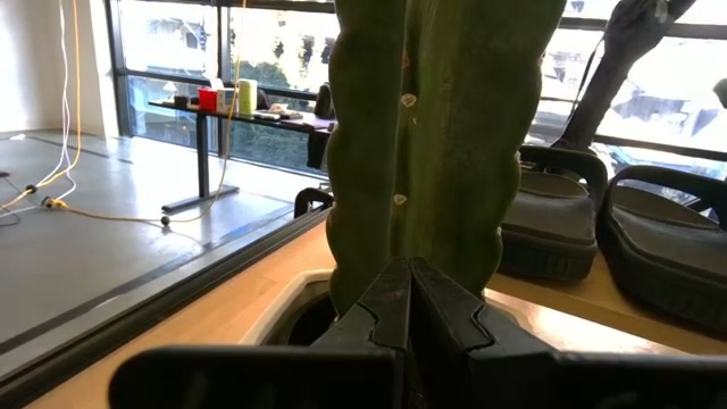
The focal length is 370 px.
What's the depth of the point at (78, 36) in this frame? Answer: ~4.053 meters.
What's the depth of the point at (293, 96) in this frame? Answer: ~3.499 meters.
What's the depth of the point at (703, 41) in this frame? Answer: ~2.594 meters.
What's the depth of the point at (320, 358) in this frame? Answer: ~0.034 meters.
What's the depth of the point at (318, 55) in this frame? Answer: ~3.337 meters.
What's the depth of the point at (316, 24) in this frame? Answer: ~3.264 meters.
